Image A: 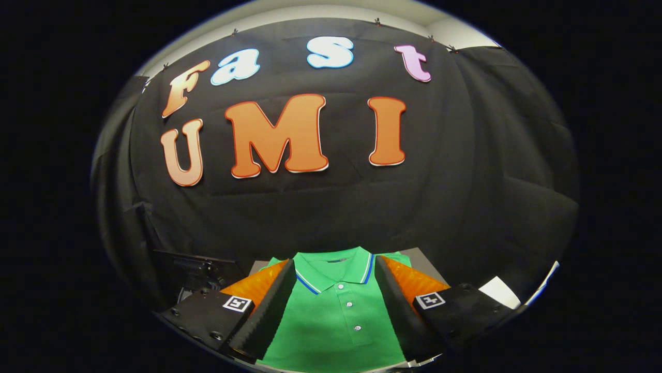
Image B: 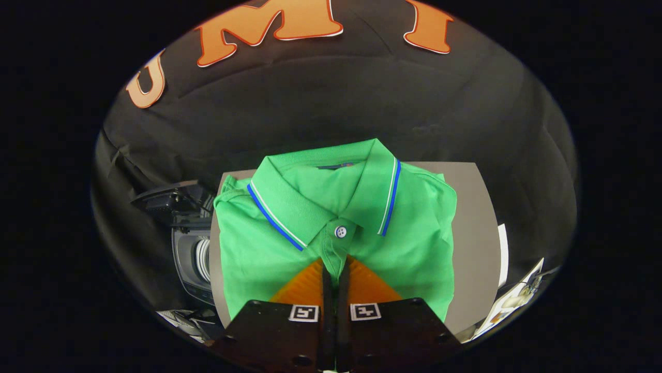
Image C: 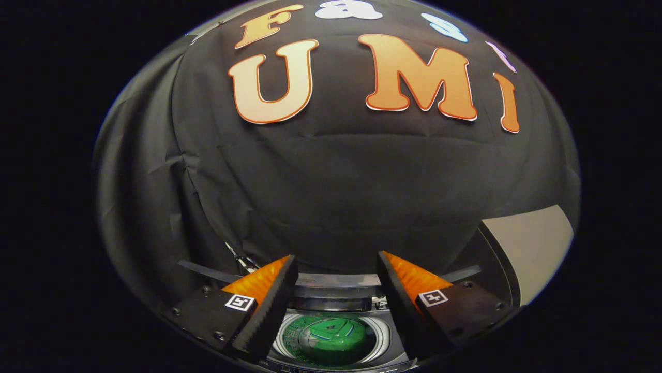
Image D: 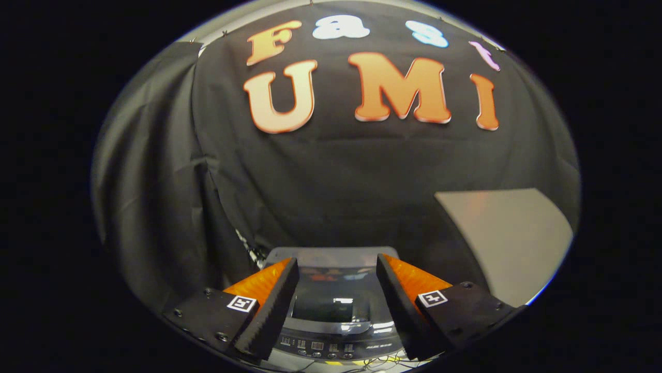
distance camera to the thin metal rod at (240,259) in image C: 71 centimetres
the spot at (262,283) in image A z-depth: 9 centimetres
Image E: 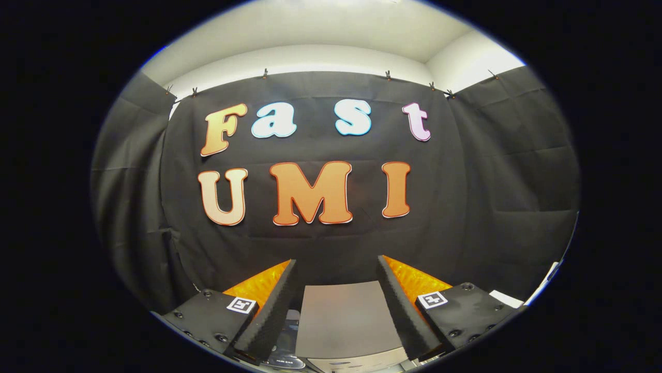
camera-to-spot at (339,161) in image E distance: 73 centimetres
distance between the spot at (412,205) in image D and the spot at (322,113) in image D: 55 centimetres
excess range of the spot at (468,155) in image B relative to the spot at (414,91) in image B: 35 centimetres
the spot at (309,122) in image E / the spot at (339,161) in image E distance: 26 centimetres
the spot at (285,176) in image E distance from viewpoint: 70 centimetres
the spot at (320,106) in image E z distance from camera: 73 centimetres
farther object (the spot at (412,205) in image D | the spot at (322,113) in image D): The spot at (412,205) in image D
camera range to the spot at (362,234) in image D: 75 centimetres
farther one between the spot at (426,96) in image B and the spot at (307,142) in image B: The spot at (307,142) in image B
